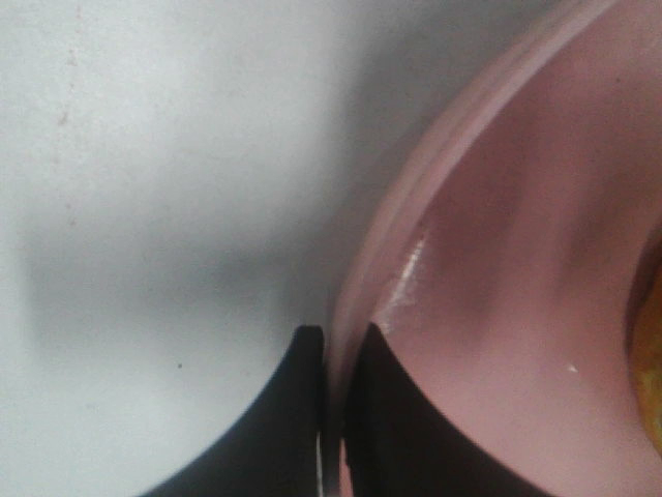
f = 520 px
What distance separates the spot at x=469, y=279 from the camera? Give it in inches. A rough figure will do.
5 inches

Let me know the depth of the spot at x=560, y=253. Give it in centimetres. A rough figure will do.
13 centimetres

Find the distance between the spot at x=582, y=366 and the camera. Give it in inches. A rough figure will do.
6 inches

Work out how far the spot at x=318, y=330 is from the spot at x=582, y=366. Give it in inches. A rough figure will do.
3 inches

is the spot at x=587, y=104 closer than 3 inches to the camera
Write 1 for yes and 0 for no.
0

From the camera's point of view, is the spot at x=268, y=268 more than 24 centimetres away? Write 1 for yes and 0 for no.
0

